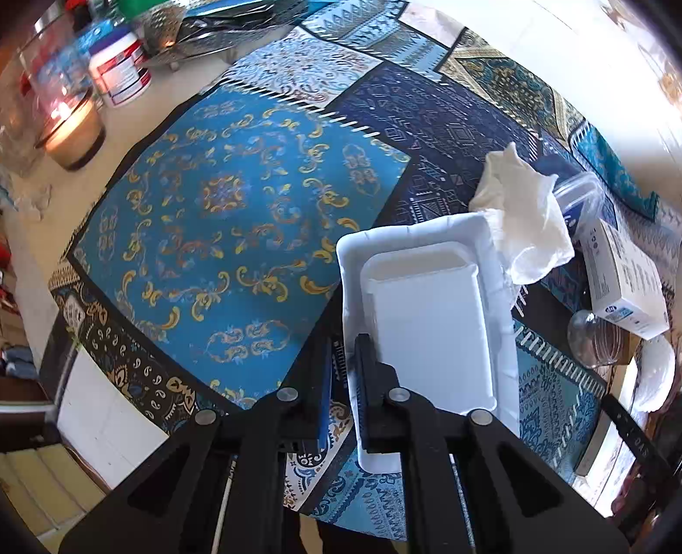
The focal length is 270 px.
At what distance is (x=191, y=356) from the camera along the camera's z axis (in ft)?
0.402

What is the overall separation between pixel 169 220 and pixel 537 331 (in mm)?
267

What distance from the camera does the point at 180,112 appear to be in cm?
16.7

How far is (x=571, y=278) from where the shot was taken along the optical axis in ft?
0.587

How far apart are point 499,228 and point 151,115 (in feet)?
0.962

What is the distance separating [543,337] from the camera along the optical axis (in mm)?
156

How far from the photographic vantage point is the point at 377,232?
12.3cm

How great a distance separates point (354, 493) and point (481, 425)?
0.100m

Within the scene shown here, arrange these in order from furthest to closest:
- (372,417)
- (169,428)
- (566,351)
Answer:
1. (566,351)
2. (169,428)
3. (372,417)

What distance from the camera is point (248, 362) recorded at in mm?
127

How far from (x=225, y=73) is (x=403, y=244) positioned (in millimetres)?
241

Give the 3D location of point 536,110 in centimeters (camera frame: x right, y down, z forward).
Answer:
(30.2, -25.9, 26.8)

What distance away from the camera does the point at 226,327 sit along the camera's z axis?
0.130 metres

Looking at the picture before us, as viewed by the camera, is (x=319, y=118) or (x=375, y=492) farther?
(x=319, y=118)

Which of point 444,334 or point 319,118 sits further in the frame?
point 319,118

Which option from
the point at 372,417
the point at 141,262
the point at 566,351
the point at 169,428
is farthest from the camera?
the point at 566,351

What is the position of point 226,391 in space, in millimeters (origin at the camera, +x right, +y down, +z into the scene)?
(-60, 60, 121)

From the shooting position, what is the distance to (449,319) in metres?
0.114

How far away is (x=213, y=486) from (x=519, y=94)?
50.1cm

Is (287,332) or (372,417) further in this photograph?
(287,332)

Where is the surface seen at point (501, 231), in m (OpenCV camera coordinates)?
(0.096, -0.027, 0.137)

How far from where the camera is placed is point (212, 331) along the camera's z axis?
0.420 ft

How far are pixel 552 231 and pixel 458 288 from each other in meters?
0.077
